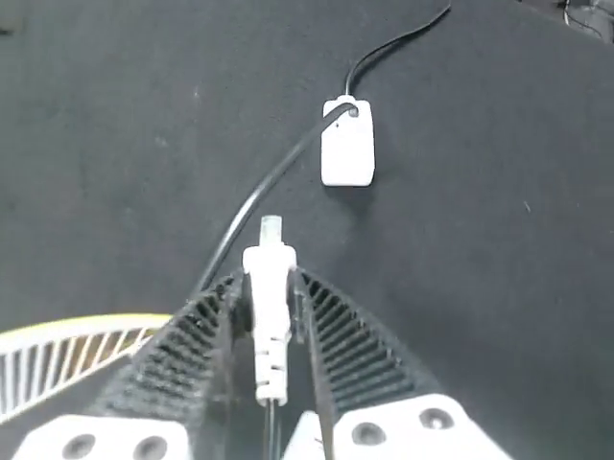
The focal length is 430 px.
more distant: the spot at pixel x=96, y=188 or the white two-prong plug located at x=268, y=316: the spot at pixel x=96, y=188
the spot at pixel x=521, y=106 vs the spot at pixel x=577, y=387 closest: the spot at pixel x=577, y=387
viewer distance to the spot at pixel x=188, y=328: 0.101 m
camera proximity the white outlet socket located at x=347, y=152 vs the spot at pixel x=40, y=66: the white outlet socket located at x=347, y=152
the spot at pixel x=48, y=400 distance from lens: 0.204 m
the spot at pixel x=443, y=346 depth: 0.219 m
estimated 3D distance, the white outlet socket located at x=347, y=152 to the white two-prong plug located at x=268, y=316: 0.130 m
